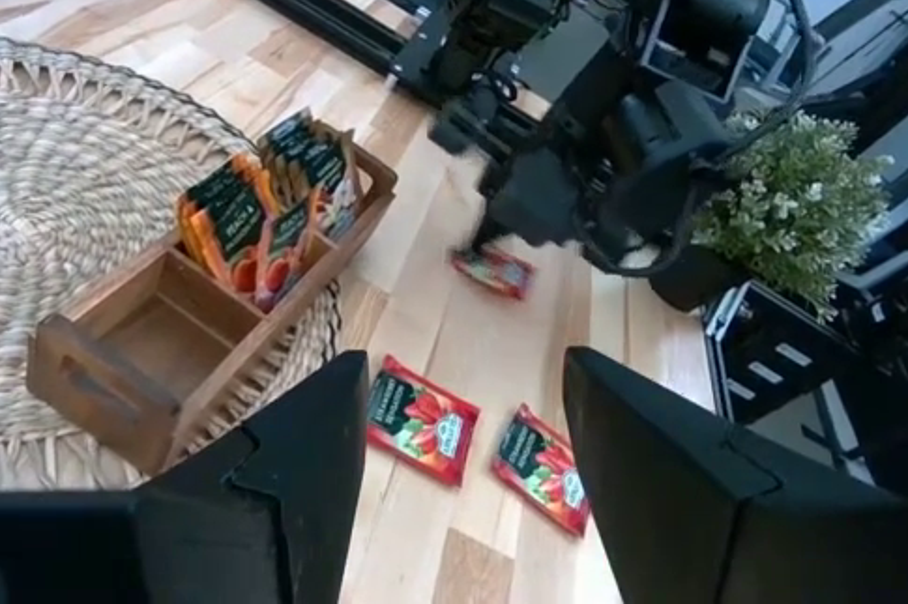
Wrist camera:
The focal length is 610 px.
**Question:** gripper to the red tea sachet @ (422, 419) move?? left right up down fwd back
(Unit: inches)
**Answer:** 0.3 in to the left; 6.6 in down; 9.4 in forward

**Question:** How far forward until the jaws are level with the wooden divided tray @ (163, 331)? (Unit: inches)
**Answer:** ~8.1 in

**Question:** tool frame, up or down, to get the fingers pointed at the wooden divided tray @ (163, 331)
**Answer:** down

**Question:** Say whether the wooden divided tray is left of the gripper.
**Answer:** yes

